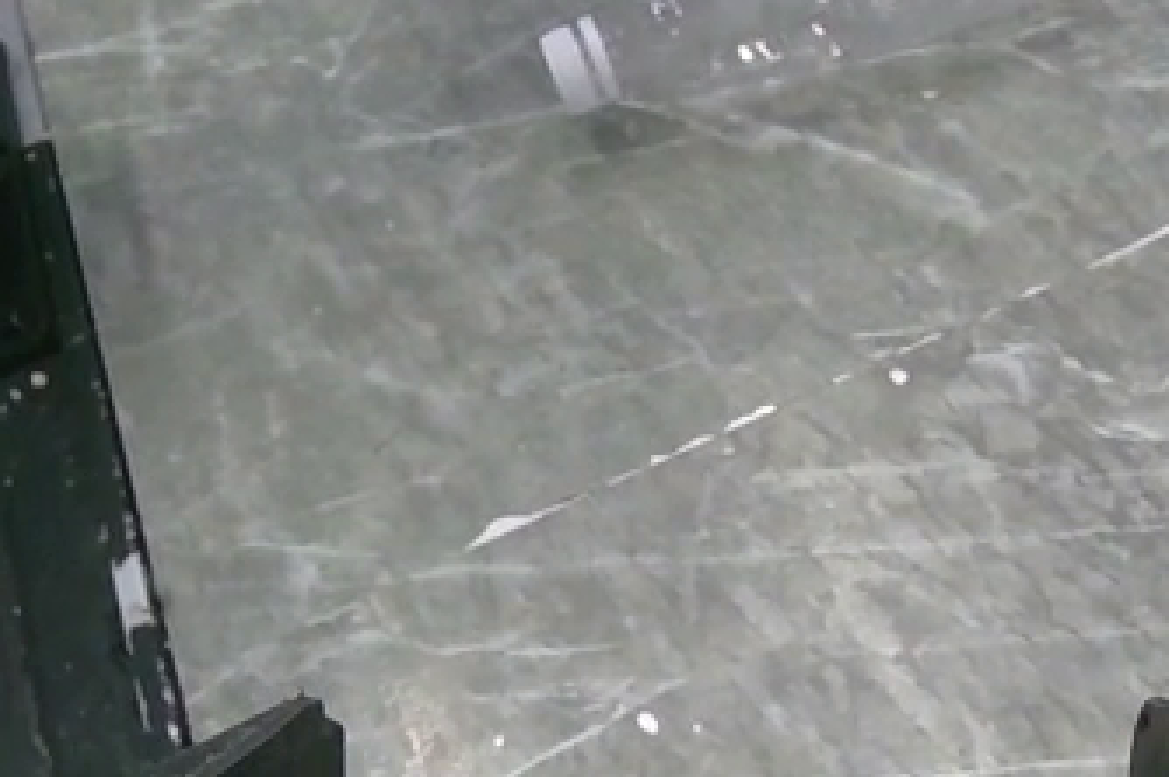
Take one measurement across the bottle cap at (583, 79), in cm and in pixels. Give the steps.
True size ≈ 3.1 cm
Endpoints: (565, 24), (594, 111)
Size in pixels = √((594 - 565)² + (111 - 24)²) = 92 px
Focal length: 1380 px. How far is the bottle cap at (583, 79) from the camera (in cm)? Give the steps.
Distance = focal length · true size / size in pixels = 1380 · 3.1 / 92 = 46.5 cm
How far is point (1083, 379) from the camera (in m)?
0.448
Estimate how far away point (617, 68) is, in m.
0.498
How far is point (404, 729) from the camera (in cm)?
42.2
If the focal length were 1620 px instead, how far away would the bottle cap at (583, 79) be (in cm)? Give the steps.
Distance = focal length · true size / size in pixels = 1620 · 3.1 / 92 = 54.6 cm
